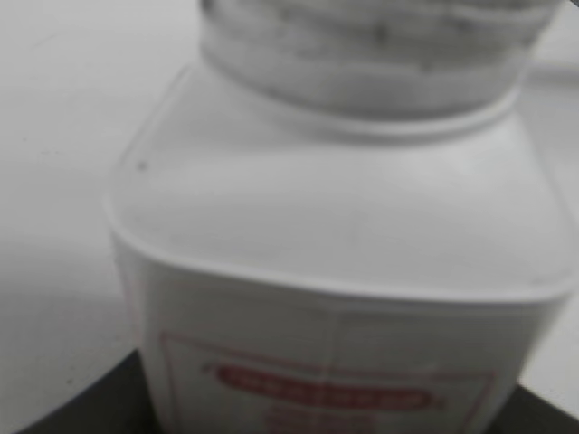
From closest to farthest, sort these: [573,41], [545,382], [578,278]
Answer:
[545,382]
[578,278]
[573,41]

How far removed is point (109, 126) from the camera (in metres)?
0.225

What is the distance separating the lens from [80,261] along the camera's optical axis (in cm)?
16.1

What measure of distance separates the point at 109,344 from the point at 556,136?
0.792 feet

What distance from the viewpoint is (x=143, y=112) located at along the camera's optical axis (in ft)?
0.778

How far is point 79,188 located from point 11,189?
0.087ft

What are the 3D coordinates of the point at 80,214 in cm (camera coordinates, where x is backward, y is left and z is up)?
(-17.8, 8.3, -0.5)

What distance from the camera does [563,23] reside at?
0.378 metres

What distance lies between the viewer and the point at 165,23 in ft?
1.072

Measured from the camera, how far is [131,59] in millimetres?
281

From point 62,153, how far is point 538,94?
0.900 feet

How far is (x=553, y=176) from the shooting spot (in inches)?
8.54

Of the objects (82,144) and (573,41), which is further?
(573,41)

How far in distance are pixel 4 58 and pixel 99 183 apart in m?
0.143

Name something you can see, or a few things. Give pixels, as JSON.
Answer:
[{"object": "bottle", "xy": [335, 272]}]

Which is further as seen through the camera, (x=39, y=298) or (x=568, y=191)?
(x=568, y=191)

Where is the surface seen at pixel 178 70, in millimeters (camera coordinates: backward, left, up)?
(-276, 68, 82)

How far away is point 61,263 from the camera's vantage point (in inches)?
6.28
